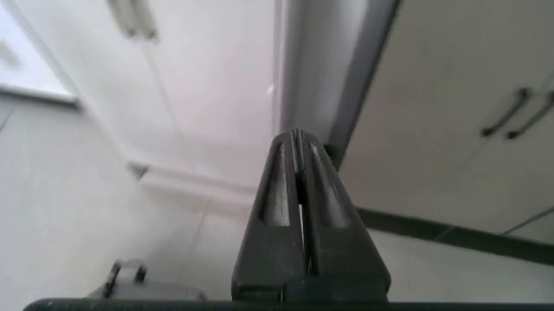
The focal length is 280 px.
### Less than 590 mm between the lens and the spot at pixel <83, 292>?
no

